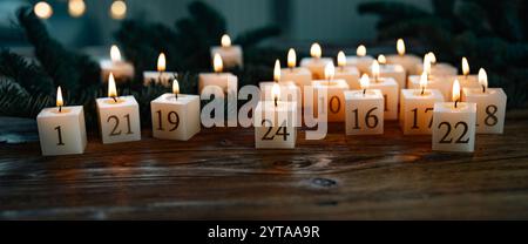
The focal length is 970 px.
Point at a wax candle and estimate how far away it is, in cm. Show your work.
Pixel: (454, 123)
Endpoints: (453, 150), (457, 80)
Apparent size = sqrt((457 - 453)**2 + (150 - 80)**2) = 70 px
Physical size ~ 6.3 cm
Depth = focal length * physical size / apparent size = 970 * 6.3 / 70 = 87.3 cm
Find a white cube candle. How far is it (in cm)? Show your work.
Pixel: (61, 130)
Endpoints: (56, 154), (67, 107)
Apparent size = sqrt((67 - 56)**2 + (154 - 107)**2) = 48 px
Physical size ~ 4.3 cm
Depth = focal length * physical size / apparent size = 970 * 4.3 / 48 = 86.9 cm
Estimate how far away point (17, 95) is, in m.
0.888
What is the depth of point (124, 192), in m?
0.797
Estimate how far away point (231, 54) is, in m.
1.096
